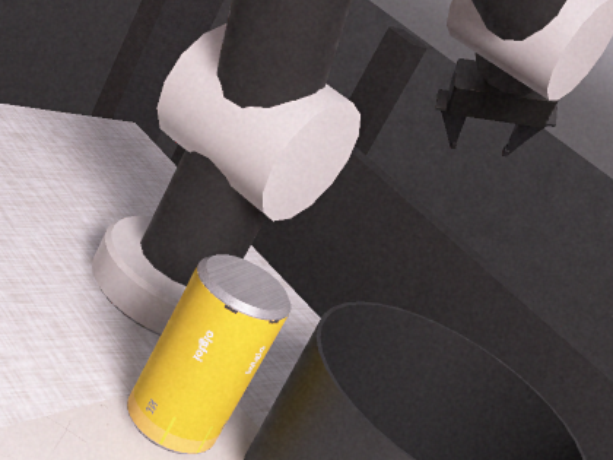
The can at 207,354 and the pot at 454,425: which of them is farther from the lens? Return JSON.
Answer: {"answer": "pot"}
What is the Euclidean distance between the pot at 454,425 and the can at 207,354, in cm? Return JSON.
Answer: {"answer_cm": 23.1}
distance camera the spot at 117,102
Use cm. Return JSON.
Answer: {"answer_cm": 192.0}
